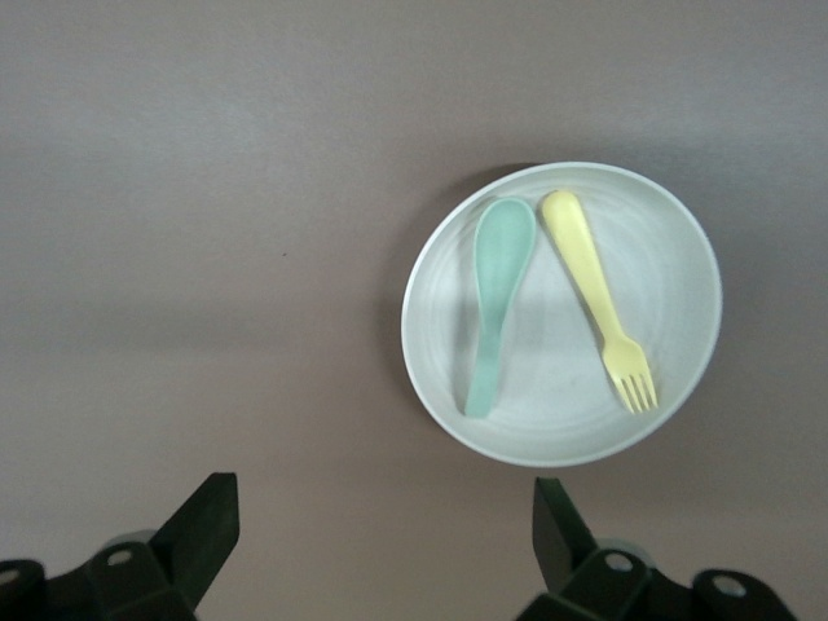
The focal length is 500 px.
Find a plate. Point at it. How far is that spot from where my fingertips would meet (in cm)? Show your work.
Where the fingertips would meet: at (386, 505), depth ~ 16.4 cm
Plate: at (559, 414), depth ~ 35.6 cm
Ahead = object depth - fingertip depth = 35.6 - 16.4 = 19.2 cm
Right of the fingertips ~ 11.1 cm
Down from the fingertips ~ 0.8 cm
Total distance = sqrt(ahead**2 + right**2 + down**2) = sqrt(19.2**2 + 11.1**2 + 0.8**2) = 22.2 cm
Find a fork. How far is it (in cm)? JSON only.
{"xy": [622, 355], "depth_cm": 33.6}
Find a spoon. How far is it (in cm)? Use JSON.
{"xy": [507, 225], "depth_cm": 30.0}
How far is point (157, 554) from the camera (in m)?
0.114
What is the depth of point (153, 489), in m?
0.372
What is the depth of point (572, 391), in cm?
35.3
